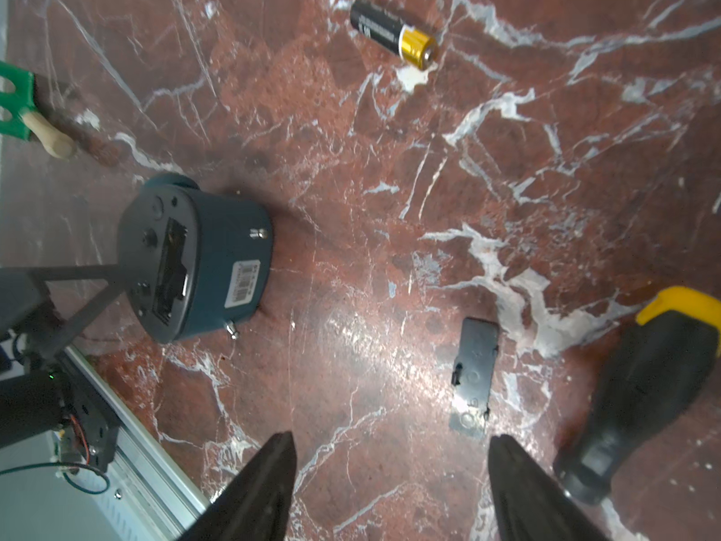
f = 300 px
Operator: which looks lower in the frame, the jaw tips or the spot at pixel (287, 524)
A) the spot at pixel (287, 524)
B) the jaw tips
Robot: A) the spot at pixel (287, 524)
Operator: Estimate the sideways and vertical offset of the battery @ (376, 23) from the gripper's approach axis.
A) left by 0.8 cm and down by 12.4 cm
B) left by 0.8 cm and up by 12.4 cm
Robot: B) left by 0.8 cm and up by 12.4 cm
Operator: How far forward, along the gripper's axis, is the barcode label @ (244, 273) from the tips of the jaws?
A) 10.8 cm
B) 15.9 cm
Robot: A) 10.8 cm
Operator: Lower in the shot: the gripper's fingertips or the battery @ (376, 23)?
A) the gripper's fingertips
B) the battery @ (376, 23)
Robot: A) the gripper's fingertips
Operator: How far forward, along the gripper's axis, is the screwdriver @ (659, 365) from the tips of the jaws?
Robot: 1.9 cm.
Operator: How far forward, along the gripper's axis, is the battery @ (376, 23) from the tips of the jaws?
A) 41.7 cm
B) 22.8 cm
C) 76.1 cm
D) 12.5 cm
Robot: D) 12.5 cm
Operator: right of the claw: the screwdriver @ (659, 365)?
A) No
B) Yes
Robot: B) Yes
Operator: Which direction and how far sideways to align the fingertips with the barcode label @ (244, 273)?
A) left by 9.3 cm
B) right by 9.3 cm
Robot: A) left by 9.3 cm
